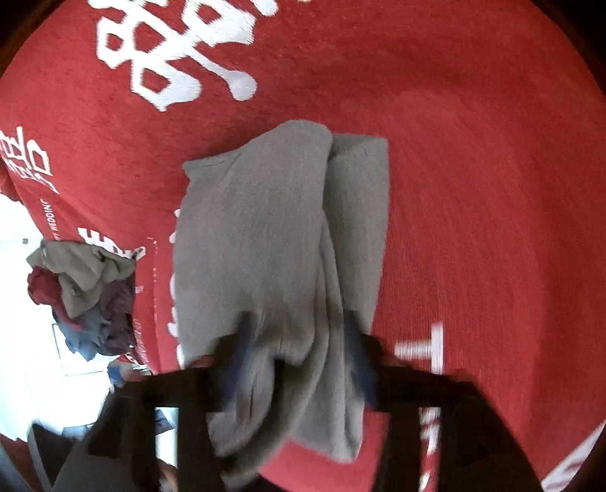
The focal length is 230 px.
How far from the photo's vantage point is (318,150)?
0.148m

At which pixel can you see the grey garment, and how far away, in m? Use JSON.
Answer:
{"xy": [280, 242], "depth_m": 0.147}

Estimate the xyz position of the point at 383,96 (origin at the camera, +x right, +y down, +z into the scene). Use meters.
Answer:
(0.069, -0.129, 0.144)

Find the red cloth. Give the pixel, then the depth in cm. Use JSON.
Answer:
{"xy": [474, 189], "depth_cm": 11.6}

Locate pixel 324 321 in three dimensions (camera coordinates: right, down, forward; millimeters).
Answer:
(17, 38, 138)

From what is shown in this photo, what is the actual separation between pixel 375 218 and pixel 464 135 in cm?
9.6

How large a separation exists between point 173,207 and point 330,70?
1.147 ft

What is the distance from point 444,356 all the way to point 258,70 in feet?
0.763

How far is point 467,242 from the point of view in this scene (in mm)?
117

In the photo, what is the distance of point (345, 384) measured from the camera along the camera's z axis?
0.133 m

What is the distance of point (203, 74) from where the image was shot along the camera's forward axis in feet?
0.409

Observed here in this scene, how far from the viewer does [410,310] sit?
0.439 feet

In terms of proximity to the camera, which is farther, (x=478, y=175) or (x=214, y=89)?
(x=214, y=89)

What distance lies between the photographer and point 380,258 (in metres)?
0.143

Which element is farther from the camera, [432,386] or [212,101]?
[212,101]

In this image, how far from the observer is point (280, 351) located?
134 mm

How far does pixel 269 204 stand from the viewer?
0.155 m

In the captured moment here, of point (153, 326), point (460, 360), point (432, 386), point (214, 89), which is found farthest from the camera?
point (153, 326)

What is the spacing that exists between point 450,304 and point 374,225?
2.86 inches
